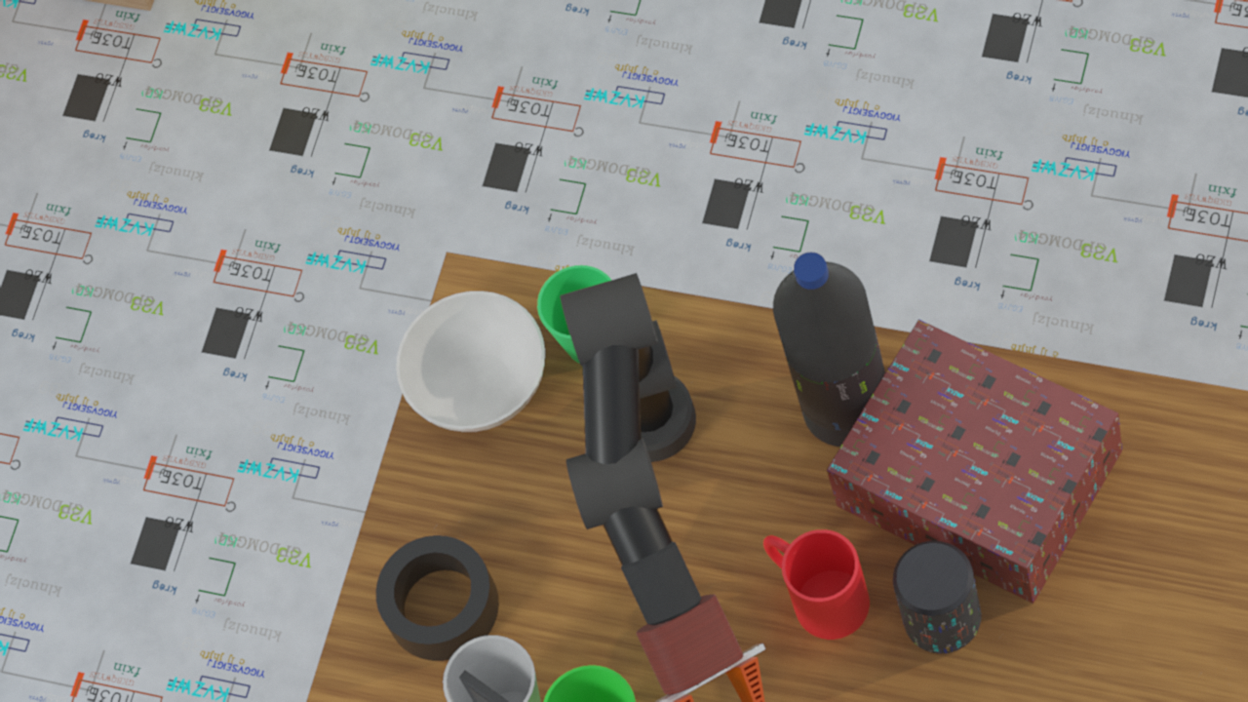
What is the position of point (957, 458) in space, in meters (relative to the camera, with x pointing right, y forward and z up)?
(0.313, 3.425, -0.101)

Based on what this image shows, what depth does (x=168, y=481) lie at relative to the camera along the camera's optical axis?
4410mm

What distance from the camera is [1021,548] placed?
132.94 inches

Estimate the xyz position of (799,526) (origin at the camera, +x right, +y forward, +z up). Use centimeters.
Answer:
(17.0, 352.2, -16.9)

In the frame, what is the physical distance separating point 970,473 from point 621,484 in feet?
1.157

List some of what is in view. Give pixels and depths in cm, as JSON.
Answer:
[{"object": "bottle", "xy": [828, 344], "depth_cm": 333.8}, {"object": "can", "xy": [937, 597], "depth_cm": 335.1}]

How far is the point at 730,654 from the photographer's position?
331.9cm

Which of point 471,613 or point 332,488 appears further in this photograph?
point 332,488

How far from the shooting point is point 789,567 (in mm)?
3421

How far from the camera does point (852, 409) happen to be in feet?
11.392

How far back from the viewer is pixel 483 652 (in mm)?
3422

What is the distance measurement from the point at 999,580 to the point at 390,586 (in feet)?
1.914

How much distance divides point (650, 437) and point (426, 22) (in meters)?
1.216

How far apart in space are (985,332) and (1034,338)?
0.194 feet

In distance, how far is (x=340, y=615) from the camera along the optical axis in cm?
356.1

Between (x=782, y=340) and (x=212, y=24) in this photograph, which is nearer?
(x=782, y=340)

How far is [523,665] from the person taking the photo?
3.424 metres

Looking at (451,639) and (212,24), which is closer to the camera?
(451,639)
